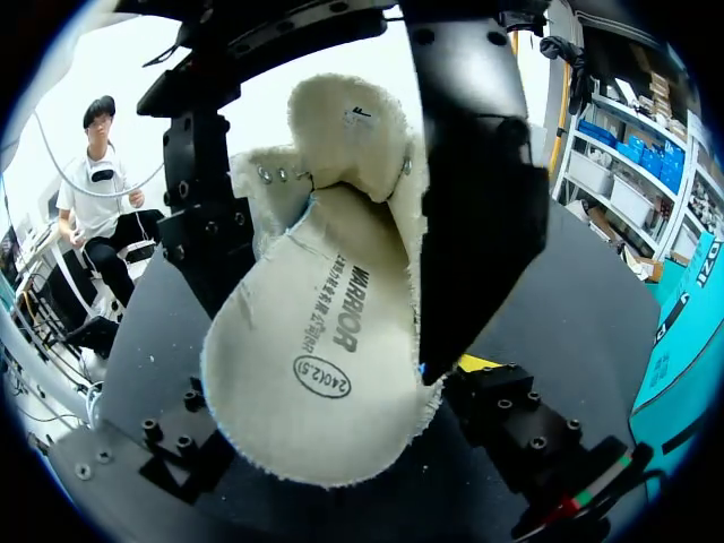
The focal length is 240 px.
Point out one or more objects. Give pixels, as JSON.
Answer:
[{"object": "insole", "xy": [328, 338]}]

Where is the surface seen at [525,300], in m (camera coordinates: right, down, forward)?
(0.132, 0.025, 0.162)

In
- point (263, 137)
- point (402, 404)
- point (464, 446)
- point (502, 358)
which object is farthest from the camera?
point (263, 137)

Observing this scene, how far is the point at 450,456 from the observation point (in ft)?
0.274

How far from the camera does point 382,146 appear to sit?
5.14 inches

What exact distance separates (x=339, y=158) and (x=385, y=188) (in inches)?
1.57

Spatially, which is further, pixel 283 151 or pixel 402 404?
pixel 283 151

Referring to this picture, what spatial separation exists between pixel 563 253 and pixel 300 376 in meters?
0.309

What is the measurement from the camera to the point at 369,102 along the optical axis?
0.390 ft

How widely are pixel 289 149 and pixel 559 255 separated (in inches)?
11.65

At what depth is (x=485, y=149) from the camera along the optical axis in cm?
3.8

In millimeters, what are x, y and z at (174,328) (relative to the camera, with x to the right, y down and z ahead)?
(-140, 44, 131)

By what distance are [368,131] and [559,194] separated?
2.401 metres

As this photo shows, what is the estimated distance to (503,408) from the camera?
2.35 inches

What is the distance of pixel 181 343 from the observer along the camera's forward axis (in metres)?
0.123

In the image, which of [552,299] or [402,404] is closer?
[402,404]

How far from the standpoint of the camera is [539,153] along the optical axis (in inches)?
13.96

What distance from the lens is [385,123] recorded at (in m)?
0.121
